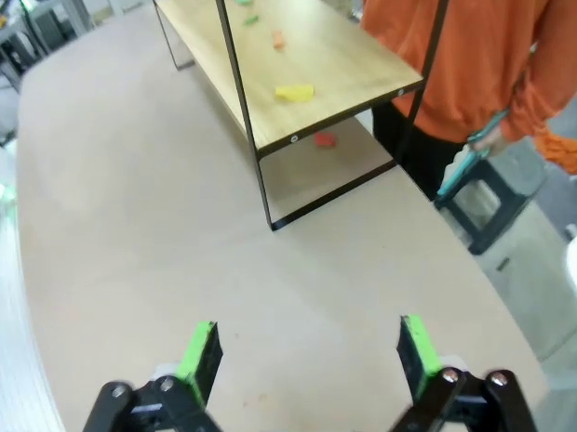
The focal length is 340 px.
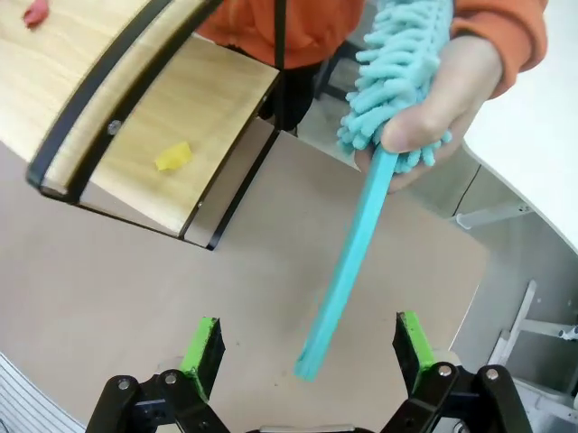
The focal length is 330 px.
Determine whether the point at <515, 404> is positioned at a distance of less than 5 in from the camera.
Yes.

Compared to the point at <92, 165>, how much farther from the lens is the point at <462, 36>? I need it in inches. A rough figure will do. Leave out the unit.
1

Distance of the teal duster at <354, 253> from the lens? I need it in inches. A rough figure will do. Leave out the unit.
7

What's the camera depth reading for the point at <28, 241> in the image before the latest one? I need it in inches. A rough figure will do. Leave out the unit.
17

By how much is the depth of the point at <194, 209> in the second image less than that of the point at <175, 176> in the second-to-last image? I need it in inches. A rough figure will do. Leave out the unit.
7

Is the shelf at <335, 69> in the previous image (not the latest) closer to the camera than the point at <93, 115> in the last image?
No.

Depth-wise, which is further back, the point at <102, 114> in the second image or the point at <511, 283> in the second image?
point at <511, 283> in the second image

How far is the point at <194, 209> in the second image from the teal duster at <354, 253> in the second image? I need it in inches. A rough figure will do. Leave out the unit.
7

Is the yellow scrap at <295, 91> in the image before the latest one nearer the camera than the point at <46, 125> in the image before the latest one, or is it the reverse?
yellow scrap at <295, 91> in the image before the latest one

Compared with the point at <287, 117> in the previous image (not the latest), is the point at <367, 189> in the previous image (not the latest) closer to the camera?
No.

